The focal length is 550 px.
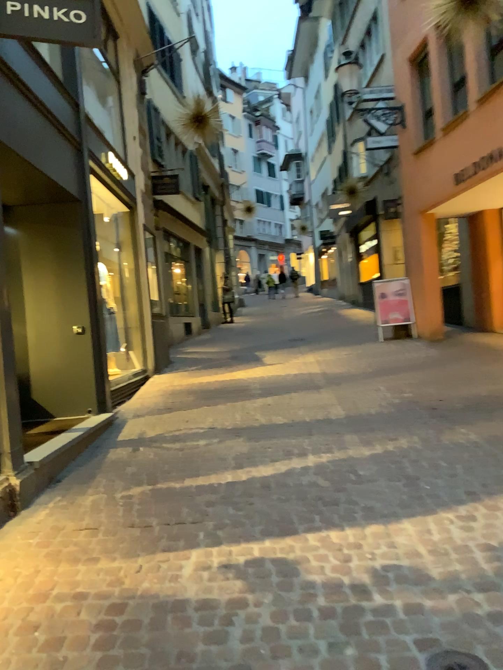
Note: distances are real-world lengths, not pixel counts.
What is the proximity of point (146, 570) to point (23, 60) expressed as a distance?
12.7 feet

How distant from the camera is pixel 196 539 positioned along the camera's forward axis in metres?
2.89

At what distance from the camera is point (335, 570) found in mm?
2482

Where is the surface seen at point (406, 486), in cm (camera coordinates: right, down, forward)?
(95, 97, 338)

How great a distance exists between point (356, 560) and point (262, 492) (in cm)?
103

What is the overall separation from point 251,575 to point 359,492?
1.11 meters

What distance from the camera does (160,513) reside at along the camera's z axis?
326 cm

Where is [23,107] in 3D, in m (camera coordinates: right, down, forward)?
(-1.74, -1.70, 4.25)

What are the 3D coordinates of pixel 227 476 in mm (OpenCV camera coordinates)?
(-155, 1031, 3836)

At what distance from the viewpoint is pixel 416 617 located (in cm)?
210

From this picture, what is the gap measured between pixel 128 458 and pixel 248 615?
7.83 feet

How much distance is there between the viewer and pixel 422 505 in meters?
3.09

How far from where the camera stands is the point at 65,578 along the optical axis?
257 centimetres

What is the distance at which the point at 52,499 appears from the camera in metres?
3.57

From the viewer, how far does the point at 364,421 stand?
500 cm

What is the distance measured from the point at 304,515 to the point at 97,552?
3.68 feet

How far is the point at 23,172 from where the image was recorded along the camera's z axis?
15.2ft
